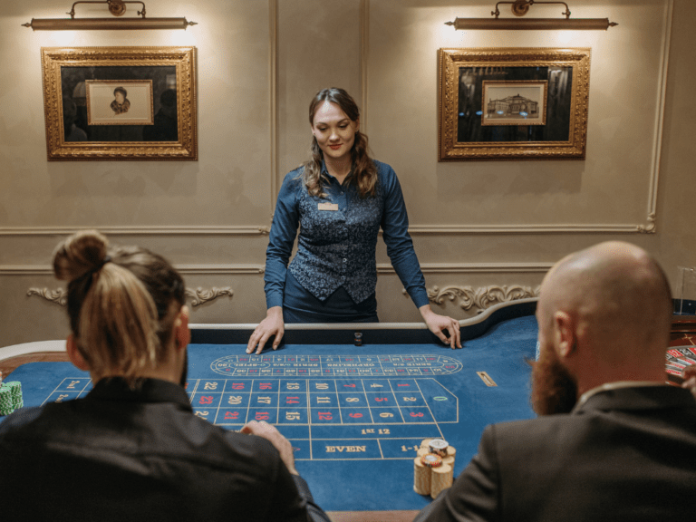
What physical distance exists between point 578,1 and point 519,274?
1.98 metres

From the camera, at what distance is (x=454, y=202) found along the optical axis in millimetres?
4066

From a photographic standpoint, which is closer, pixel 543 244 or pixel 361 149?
pixel 361 149

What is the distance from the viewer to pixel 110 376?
873mm

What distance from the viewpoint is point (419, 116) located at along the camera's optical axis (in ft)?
12.9

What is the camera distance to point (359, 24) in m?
3.82

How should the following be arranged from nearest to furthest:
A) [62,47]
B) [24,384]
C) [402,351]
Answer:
[24,384], [402,351], [62,47]

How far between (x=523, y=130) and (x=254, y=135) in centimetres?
194

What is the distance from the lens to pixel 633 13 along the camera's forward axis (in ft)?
13.1

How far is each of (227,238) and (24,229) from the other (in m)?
1.49

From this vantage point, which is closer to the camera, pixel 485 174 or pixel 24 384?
pixel 24 384

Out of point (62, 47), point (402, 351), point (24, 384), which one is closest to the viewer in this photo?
point (24, 384)

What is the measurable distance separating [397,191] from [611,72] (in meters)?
2.35

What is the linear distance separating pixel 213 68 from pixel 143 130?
0.67 meters

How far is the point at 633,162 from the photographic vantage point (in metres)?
4.15

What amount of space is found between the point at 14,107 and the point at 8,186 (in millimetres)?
567

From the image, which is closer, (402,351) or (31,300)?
(402,351)

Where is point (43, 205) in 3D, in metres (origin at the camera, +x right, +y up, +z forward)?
(-2.23, 0.41, 3.82)

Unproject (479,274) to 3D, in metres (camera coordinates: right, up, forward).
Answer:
(0.99, -0.10, 4.16)

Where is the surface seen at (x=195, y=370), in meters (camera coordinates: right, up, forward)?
(-0.57, -0.41, 1.99)

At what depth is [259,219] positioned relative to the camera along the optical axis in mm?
3979

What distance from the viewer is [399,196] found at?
2.70 metres

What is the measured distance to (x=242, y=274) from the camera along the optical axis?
13.1 ft
